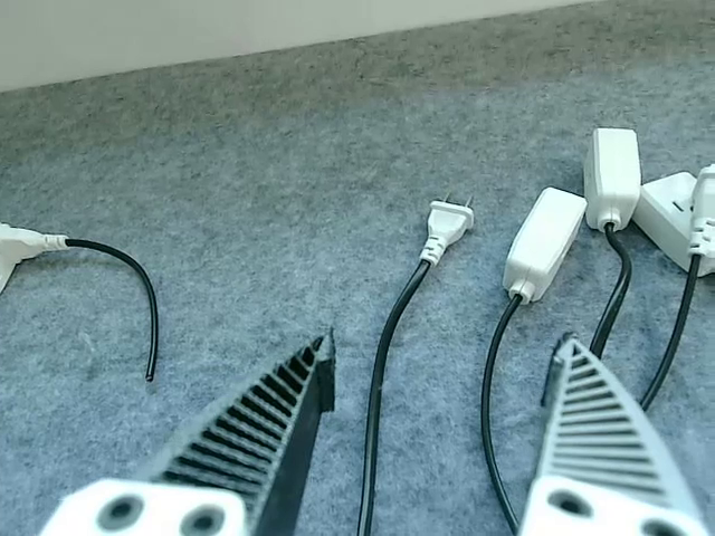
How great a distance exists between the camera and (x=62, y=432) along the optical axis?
0.746ft

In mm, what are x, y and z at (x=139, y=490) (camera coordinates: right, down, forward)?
(-33, 34, 76)

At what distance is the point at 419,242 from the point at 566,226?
0.239 ft

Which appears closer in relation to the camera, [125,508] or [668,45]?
[125,508]

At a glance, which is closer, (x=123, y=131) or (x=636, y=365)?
(x=636, y=365)

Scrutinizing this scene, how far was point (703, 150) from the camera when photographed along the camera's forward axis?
27.7 centimetres

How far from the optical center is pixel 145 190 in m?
0.33

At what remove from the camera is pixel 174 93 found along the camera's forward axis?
39.2 cm

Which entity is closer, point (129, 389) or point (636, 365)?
point (636, 365)

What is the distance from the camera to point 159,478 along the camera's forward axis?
0.08 metres

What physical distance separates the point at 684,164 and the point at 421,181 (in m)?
0.14

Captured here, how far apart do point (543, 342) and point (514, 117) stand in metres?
0.16

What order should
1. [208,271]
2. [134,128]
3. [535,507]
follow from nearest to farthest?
[535,507] < [208,271] < [134,128]

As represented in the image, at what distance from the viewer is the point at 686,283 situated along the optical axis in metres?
0.21

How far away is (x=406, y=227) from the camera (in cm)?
27.3

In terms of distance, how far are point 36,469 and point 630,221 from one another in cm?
30.0

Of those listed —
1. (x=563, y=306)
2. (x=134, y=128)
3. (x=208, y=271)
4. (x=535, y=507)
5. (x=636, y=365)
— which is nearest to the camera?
(x=535, y=507)

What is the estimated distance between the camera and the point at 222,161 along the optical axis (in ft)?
1.09

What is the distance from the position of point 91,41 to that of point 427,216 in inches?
12.49

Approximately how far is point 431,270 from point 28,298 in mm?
223

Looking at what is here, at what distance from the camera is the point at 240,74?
396 mm

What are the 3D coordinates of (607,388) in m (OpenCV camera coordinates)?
(0.049, 0.024, 0.100)

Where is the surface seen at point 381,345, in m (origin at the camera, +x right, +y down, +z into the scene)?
(0.011, 0.035, 0.224)
